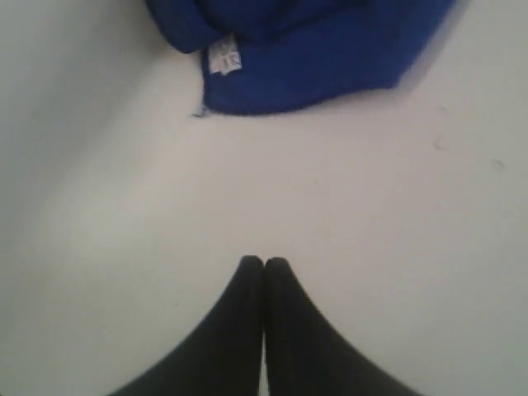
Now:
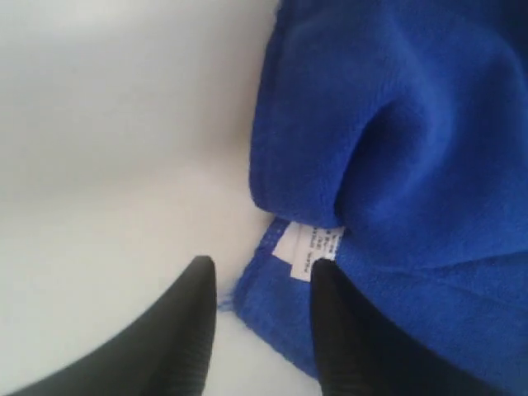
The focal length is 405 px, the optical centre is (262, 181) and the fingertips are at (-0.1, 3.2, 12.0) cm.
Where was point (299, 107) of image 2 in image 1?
out of view
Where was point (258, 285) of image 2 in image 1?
[213, 92]
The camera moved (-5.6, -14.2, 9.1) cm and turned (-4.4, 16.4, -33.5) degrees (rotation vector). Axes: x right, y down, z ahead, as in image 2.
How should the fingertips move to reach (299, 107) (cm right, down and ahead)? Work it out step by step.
In image 1: out of view, so can't triangulate
Depth by eye ≈ 14.1 cm
Right of the camera = (x - centre x) · depth / focal length = (299 - 262) · 14.1 / 405 = 1.3 cm
Down from the camera = (y - centre y) · depth / focal length = (107 - 181) · 14.1 / 405 = -2.6 cm
Offset = (right, down, depth) - fingertips = (1.3, -2.6, 14.1) - (-0.1, 3.2, 12.0) = (1.4, -5.8, 2.1) cm
Between the fingers? no
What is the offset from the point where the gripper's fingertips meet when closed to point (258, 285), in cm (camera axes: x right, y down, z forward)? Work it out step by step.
In image 1: (213, 92)
Lens distortion: small
With the camera's turn undone = (213, 92) rotated by (4.4, -16.4, 33.5) degrees = (166, 6)
Shift in y = 6 - 285 = -279 px
Pixels from centre = 6 - 181 = -175 px
Depth = (focal length · move down - pixels from centre · move ahead) / shift = (405 · (-14.2) - (-175) · 9.1) / (-279) = (-5751 - (-1592.5)) / (-279) = -4158.5 / (-279) = 14.9 cm
Right of the camera = (x - centre x) · depth / focal length = (258 - 262) · 14.9 / 405 = -0.1 cm
Down from the camera = (y - centre y) · depth / focal length = (285 - 181) · 14.9 / 405 = 3.8 cm
Offset = (right, down, depth) - fingertips = (-0.1, 3.8, 14.9) - (-0.1, 3.2, 12.0) = (0.0, 0.6, 2.9) cm
Between the fingers? no
